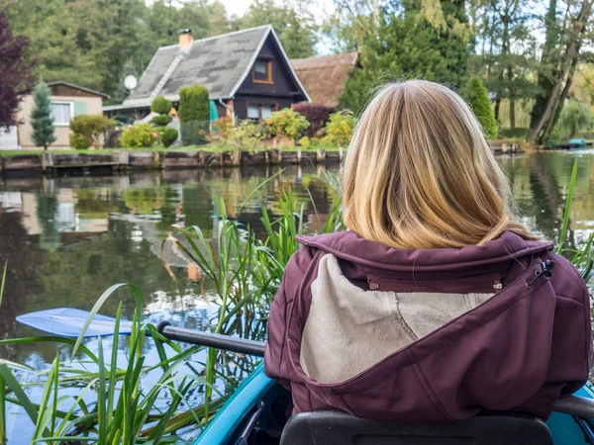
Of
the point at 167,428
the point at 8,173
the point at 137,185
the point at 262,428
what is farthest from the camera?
the point at 8,173

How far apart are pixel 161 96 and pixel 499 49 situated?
55.7 feet

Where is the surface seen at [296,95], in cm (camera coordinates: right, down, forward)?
(-2, -572, 2875)

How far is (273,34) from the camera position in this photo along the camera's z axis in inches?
1094

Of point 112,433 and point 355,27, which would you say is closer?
point 112,433

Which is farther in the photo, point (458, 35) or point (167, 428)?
point (458, 35)

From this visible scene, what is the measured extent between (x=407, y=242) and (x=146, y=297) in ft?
10.8

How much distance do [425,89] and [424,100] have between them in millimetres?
37

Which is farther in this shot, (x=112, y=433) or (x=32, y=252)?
(x=32, y=252)

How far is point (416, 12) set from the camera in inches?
885

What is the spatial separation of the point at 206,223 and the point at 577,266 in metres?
4.76

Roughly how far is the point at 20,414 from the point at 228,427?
1.47 metres

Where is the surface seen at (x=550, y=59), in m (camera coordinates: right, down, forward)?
(11.71, -7.51, 29.48)

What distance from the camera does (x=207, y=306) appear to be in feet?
13.1

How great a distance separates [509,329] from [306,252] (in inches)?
16.2

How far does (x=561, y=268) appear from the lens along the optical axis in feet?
3.81

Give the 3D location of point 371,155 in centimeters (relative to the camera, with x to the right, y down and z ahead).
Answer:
(15, -14, 132)

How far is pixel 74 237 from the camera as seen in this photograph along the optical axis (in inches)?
258

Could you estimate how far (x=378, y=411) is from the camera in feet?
3.54

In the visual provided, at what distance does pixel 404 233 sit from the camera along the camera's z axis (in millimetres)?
1219

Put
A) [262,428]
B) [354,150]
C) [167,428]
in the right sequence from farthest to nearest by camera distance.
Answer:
[167,428] → [262,428] → [354,150]

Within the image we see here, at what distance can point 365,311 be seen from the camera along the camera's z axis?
1103 millimetres

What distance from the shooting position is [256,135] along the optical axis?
2047 centimetres
